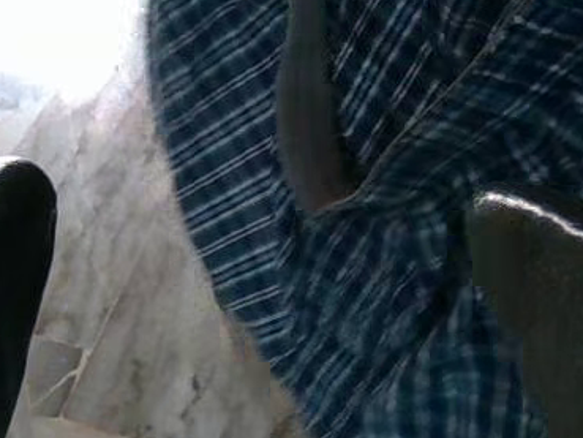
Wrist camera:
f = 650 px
Input: Next, the distance between point (67, 95) and point (139, 422).
[a] 64 cm [b] 97 cm [c] 42 cm
Output: a
Input: depth from camera for point (87, 146)
[a] 107 cm [b] 72 cm
Output: a
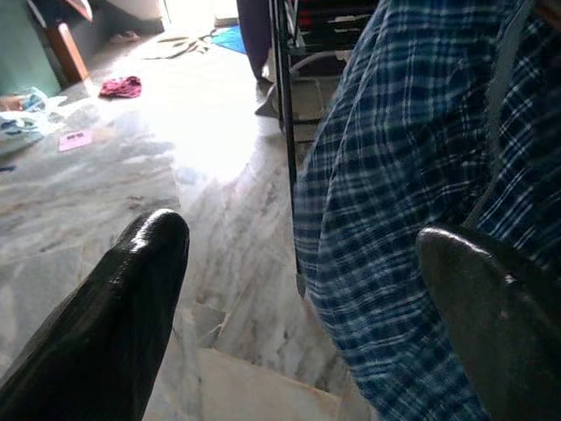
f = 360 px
Input: Next, the distance between point (87, 289) and point (183, 336).
[a] 40 cm [b] 86 cm
Output: b
Input: depth from camera for point (262, 262)
[a] 99 cm [b] 140 cm
Output: a
